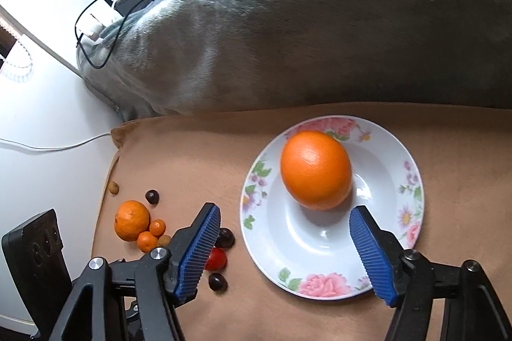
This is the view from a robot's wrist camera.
For a two-finger grasp, how wide is the orange seen at 315,168? Reply in plain English.
My estimate is 2.4 inches.

What's the distance from my viewpoint to the orange seen at 315,168? Reply in plain English.
7.3 inches.

What's the as-the-crow-flies distance from the orange seen at 315,168 to the white floral plate seen at 305,250? Reply in plain English.
Close to 3.5 inches.

Where along the depth axis is the white floral plate, counting from the camera? Reply in plain English.
8.3 inches, roughly.

